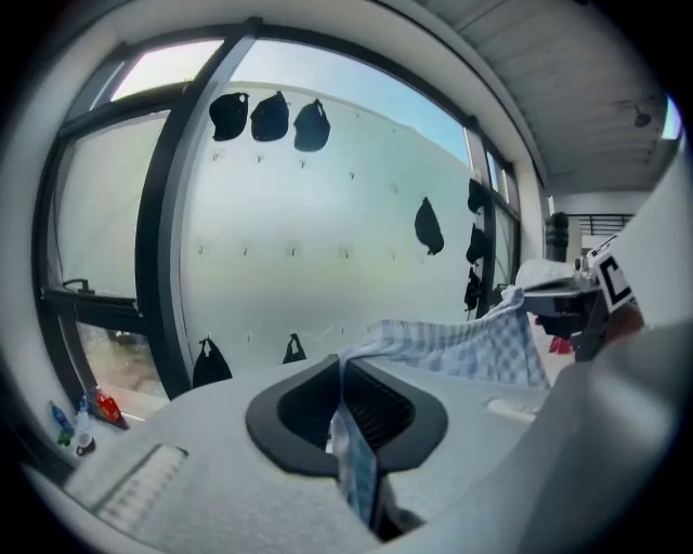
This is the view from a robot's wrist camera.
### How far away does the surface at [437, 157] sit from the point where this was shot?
about 0.749m

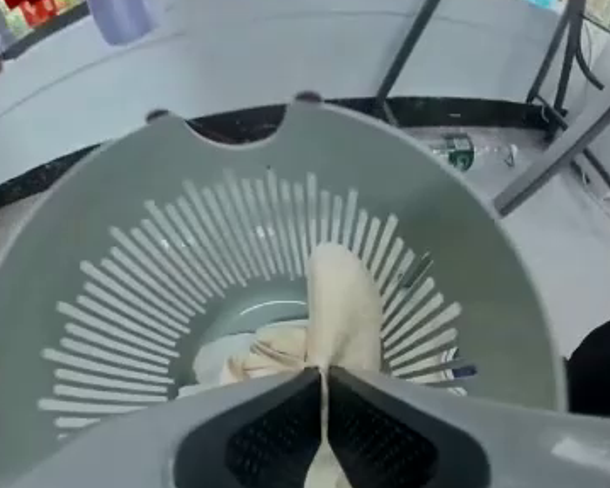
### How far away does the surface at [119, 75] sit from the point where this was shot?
about 0.445m

